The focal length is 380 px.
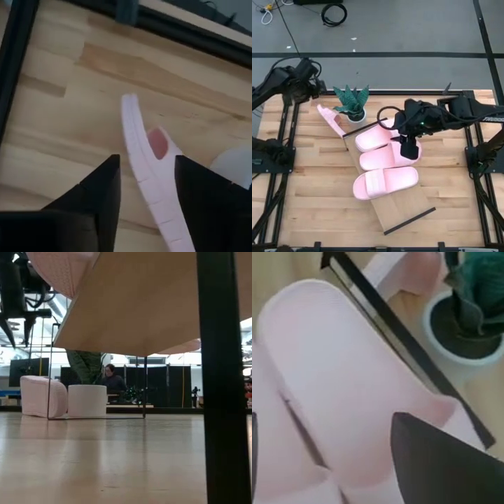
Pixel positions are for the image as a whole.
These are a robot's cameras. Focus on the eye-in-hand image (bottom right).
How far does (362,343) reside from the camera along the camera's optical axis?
0.277 m

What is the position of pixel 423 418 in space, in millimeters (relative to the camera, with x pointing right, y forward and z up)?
(28, 269, -27)

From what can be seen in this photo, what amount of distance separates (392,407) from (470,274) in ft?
0.541

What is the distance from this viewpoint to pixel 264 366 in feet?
0.881

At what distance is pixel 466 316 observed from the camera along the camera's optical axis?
384 mm

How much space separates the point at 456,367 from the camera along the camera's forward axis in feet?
1.458

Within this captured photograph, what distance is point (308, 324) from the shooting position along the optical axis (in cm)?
26.2

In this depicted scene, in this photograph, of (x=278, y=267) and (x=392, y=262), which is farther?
(x=278, y=267)

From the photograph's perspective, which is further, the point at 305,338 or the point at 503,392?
the point at 503,392

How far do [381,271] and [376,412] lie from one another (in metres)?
0.226

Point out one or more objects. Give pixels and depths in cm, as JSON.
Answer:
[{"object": "shelf", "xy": [391, 326], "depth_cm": 29.5}]

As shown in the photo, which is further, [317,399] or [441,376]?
[441,376]

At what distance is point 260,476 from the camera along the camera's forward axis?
24.4 cm

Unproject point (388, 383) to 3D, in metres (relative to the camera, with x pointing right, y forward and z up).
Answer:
(0.006, 0.277, -0.004)

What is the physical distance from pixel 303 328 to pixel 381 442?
9.3cm

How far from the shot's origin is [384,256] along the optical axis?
17.68 inches

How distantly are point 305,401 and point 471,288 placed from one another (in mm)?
204

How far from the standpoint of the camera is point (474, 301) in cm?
38.1
